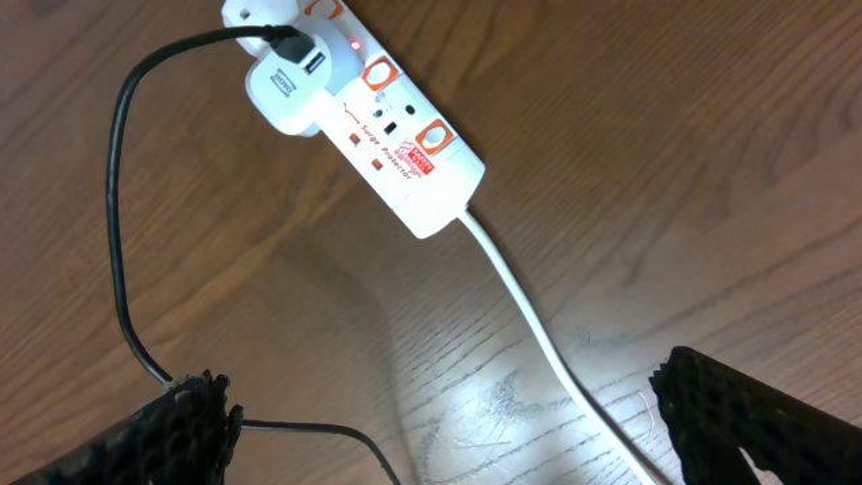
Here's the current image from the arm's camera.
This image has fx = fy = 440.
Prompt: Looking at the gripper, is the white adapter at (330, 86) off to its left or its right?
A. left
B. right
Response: A.

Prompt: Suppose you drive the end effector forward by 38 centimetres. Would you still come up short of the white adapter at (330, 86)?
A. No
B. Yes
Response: A.

